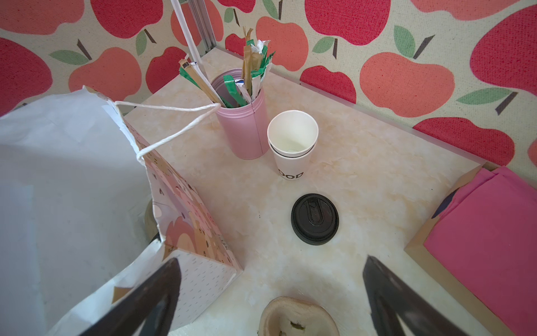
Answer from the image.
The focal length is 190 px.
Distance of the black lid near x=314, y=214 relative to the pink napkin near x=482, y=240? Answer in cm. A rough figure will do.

25

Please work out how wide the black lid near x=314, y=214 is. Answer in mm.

86

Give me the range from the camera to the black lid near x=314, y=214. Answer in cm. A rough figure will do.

35

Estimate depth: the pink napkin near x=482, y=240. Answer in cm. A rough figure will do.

29

